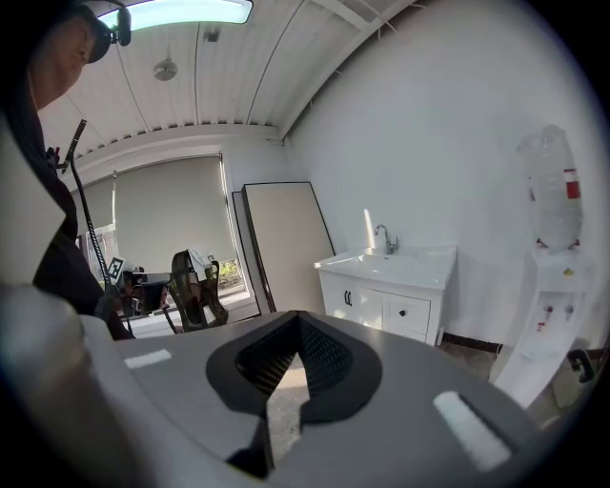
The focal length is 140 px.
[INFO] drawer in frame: yes
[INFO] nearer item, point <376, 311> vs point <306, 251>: point <376, 311>
